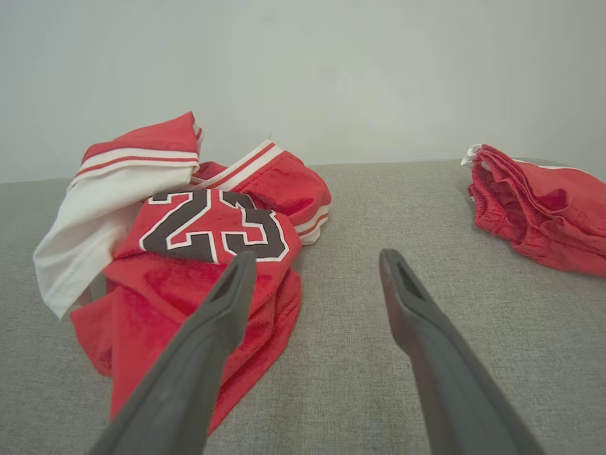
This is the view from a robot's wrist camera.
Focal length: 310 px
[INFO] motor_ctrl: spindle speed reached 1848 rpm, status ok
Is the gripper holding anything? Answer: No, the gripper is open and empty.
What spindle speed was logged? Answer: 1848 rpm
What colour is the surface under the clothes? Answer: The surface is grey.
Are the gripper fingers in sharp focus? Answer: No, they look blurry.
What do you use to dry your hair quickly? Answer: A hair dryer
Given 9 cm, is the garment near column 177, row 278 nearer the camera than that? Format: JSON Answer: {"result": false}
Give me the depth of the spot at column 403, row 28. Give it in cm. A rough figure will do. Format: JSON Answer: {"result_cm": 50}
